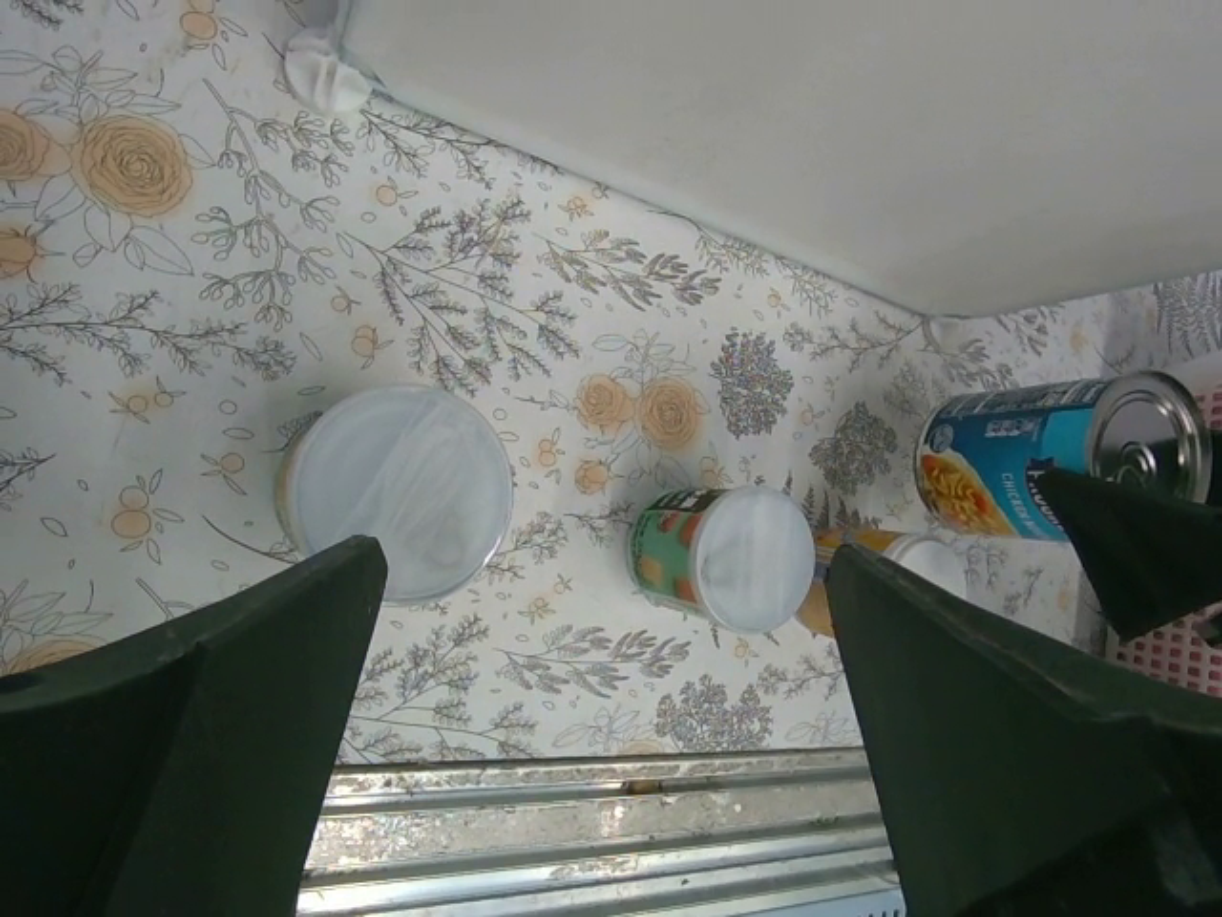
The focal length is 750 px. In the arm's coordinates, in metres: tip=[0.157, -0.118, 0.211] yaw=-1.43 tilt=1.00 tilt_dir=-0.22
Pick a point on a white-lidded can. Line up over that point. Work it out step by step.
White-lidded can: at (401, 467)
Where the gripper would land: (435, 531)
Error right in the image ≈ -0.012 m
Error up in the image ≈ 0.022 m
Image right, in the arm's axes = (cos(yaw), sin(yaw)) = (cos(-1.43), sin(-1.43)) = (0.140, -0.990)
Image up, in the arm's axes = (-sin(yaw), cos(yaw)) = (0.990, 0.140)
Move = error right * image right + error up * image up = -0.012 * (0.140, -0.990) + 0.022 * (0.990, 0.140) = (0.020, 0.015) m
New position = tip + move = (0.157, -0.118) + (0.020, 0.015) = (0.177, -0.103) m
Distance to move = sqrt(0.020^2 + 0.015^2) = 0.025 m
Lined up before moving (within 0.02 m)? 0.025 >= 0.02, so no
